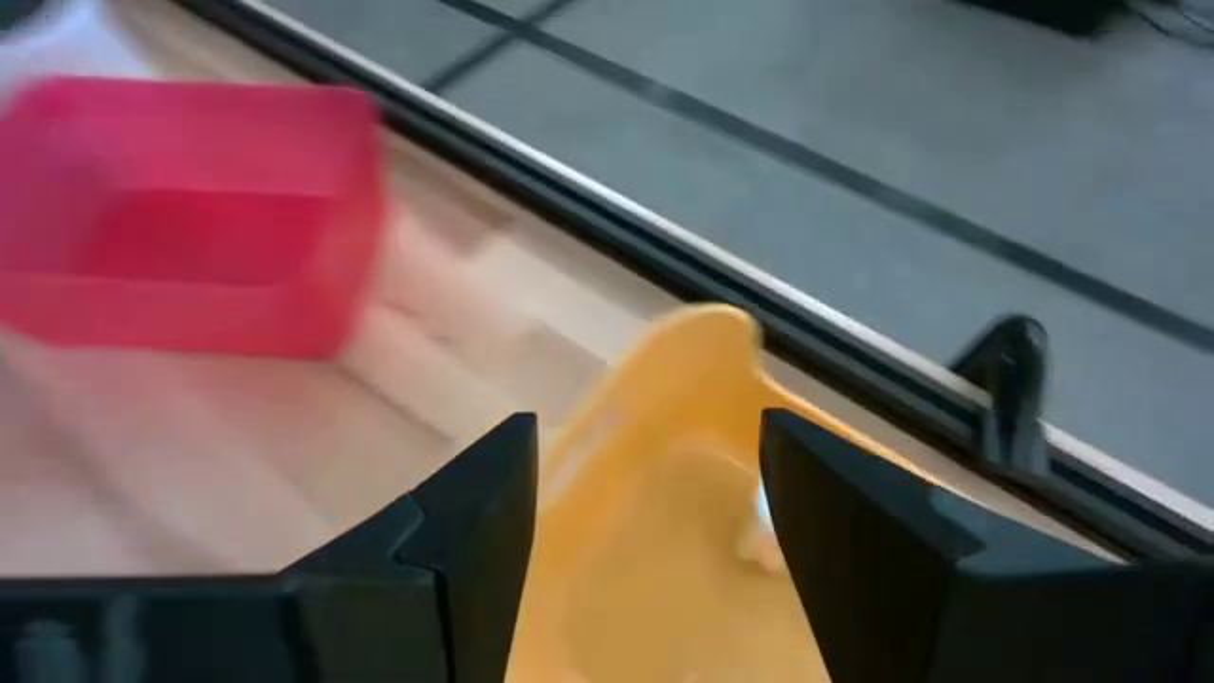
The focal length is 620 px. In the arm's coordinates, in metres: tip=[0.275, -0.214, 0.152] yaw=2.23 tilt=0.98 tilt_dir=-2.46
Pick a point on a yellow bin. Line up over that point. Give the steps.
Yellow bin: at (651, 609)
Spot straight below the gripper: (642, 623)
Offset right in the picture ≈ 0.004 m
Offset up in the picture ≈ 0.005 m
Picture right, in the arm's axes = (cos(yaw), sin(yaw)) = (cos(2.23), sin(2.23)) = (-0.612, 0.790)
Picture up, in the arm's axes = (-sin(yaw), cos(yaw)) = (-0.790, -0.612)
Move = offset right × picture right + offset up × picture up = 0.004 × (-0.612, 0.790) + 0.005 × (-0.790, -0.612) = (-0.006, 0.000) m
Goal = tip + move = (0.275, -0.214) + (-0.006, 0.000) = (0.269, -0.214) m
Length of the move = √((-0.006)² + 0.000²) = 0.006 m
Lined up to begin with (within 0.02 m)? 0.006 < 0.02, so yes
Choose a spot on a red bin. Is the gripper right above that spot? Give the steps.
Red bin: at (192, 190)
Spot straight below the gripper: (642, 623)
Offset right in the picture ≈ -0.255 m
Offset up in the picture ≈ 0.228 m
Picture right, in the arm's axes = (cos(yaw), sin(yaw)) = (cos(2.23), sin(2.23)) = (-0.612, 0.790)
Picture up, in the arm's axes = (-sin(yaw), cos(yaw)) = (-0.790, -0.612)
Move = offset right × picture right + offset up × picture up = -0.255 × (-0.612, 0.790) + 0.228 × (-0.790, -0.612) = (-0.024, -0.341) m
Goal = tip + move = (0.275, -0.214) + (-0.024, -0.341) = (0.251, -0.555) m
Length of the move = √((-0.024)² + (-0.341)²) = 0.342 m
Lined up (within 0.02 m)? 0.342 ≥ 0.02, so no
